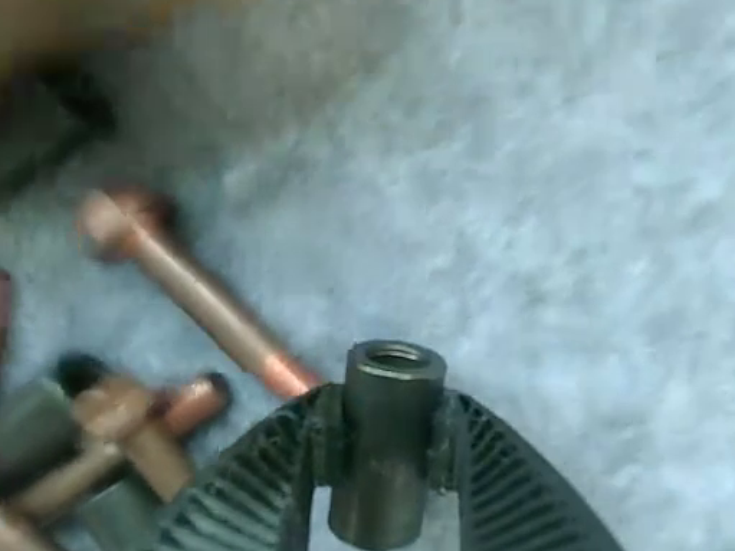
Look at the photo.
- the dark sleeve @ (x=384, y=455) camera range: 0.115m
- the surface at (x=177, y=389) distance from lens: 0.155m
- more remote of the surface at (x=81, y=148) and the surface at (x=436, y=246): the surface at (x=81, y=148)
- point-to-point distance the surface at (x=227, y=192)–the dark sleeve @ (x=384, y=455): 0.068m
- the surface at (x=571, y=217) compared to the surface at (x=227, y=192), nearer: the surface at (x=571, y=217)
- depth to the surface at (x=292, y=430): 0.111m
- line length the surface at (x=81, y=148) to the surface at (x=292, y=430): 0.087m
